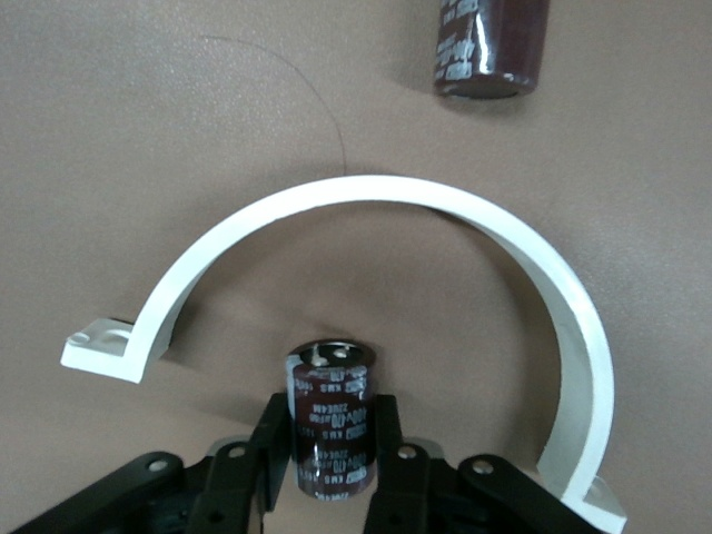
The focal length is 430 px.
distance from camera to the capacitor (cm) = 13.6
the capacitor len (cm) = 5.2
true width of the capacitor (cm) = 2.7
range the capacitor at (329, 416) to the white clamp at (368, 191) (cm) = 7.1
